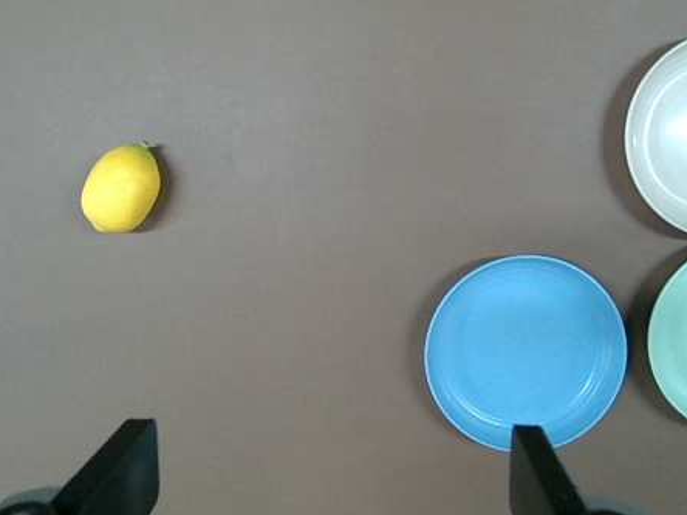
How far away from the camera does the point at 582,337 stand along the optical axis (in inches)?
23.09

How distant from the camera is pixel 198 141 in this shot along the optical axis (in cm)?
59.6

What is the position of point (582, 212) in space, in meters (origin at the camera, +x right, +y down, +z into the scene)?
(0.237, -0.044, 0.580)

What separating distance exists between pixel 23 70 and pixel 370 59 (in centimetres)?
34.3

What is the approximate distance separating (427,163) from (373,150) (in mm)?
55

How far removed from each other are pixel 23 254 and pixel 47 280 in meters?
0.035

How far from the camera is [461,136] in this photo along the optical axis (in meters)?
0.579

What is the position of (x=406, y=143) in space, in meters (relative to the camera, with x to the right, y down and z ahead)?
(0.062, -0.113, 0.583)

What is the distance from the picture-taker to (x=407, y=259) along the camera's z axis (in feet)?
1.962

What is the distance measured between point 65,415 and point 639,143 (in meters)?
0.640

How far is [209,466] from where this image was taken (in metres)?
0.638

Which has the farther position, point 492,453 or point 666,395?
point 492,453

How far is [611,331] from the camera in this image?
57.5 cm

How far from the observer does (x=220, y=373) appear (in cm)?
62.5

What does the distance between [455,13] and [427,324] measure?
12.08 inches

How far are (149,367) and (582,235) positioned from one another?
45.7 cm

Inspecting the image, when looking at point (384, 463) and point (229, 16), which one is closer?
point (229, 16)

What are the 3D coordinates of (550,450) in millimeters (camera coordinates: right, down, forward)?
(47, 44, 135)

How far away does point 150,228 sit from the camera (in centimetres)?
61.0

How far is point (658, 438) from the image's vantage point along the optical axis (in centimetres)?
60.3
